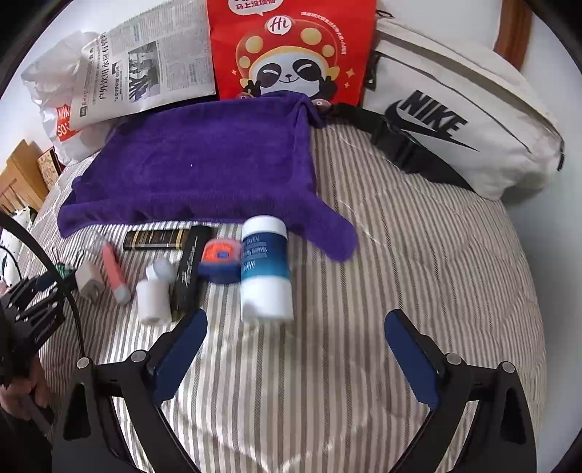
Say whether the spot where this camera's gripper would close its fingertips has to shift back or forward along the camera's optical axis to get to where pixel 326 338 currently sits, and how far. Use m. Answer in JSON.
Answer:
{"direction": "forward", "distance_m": 0.025}

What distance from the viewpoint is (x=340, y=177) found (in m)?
0.240

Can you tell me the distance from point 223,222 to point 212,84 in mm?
251

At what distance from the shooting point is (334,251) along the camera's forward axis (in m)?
0.182

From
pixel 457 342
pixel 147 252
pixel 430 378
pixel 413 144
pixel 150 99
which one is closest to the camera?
pixel 430 378

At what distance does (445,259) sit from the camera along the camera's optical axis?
7.44 inches

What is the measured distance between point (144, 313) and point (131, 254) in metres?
0.088

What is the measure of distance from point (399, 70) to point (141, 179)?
37.8cm

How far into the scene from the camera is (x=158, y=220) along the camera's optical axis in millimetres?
197

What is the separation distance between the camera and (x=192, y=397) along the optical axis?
126mm

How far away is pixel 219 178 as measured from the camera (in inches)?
9.05

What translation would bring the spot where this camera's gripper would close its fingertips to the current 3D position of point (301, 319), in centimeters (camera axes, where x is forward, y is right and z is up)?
(3.3, 0.3, -1.8)

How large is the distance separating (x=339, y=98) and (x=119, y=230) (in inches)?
13.96

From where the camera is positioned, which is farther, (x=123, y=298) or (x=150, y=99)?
(x=150, y=99)

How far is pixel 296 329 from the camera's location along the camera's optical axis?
15.8 cm

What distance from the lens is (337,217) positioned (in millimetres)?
177

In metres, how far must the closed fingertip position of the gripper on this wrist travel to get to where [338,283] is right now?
0.058

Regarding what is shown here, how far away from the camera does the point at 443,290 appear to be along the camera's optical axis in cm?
17.4

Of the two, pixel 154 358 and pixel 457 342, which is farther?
pixel 457 342

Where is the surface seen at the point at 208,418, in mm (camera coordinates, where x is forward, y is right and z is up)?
(119, -64, -125)

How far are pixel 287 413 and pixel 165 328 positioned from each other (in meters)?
0.116

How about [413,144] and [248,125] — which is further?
[248,125]

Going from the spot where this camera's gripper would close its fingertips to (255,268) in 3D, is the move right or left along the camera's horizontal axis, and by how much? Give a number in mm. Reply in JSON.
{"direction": "left", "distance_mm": 28}

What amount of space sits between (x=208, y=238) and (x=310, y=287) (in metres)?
0.098

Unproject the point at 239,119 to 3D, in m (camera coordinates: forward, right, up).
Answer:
(0.286, -0.084, 0.190)

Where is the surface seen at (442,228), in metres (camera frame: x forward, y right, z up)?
(0.208, 0.161, 0.020)

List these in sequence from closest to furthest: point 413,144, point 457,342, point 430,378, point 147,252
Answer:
point 430,378 → point 457,342 → point 147,252 → point 413,144
